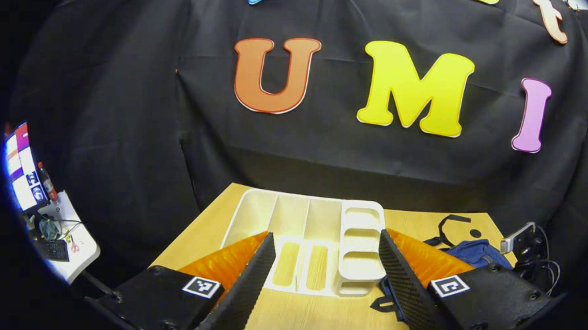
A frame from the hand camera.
* **direct distance point (x=344, y=124)–point (x=500, y=179) (inches):** 25
* **direct distance point (x=304, y=243)–point (x=356, y=114) (inches):** 18
* **direct distance point (x=293, y=130)–point (x=303, y=246) (inches):** 16
* **camera range to point (x=184, y=109) (inches):** 29
* **point (x=293, y=130) behind point (x=356, y=114) (depth) (inches):** 3
* **point (x=344, y=124) depth value (inches):** 24
* **camera depth of point (x=500, y=179) (inches):** 19
* **range to point (x=303, y=246) (inches):** 21
